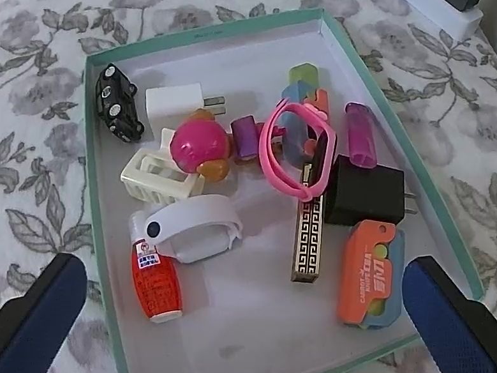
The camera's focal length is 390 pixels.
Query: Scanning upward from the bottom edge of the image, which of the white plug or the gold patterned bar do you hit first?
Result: the gold patterned bar
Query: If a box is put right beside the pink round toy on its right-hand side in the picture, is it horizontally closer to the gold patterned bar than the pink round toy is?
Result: yes
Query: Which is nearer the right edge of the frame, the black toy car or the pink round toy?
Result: the pink round toy
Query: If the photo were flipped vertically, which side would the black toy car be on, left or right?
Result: left
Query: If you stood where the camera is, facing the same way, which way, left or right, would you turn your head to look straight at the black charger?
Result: right
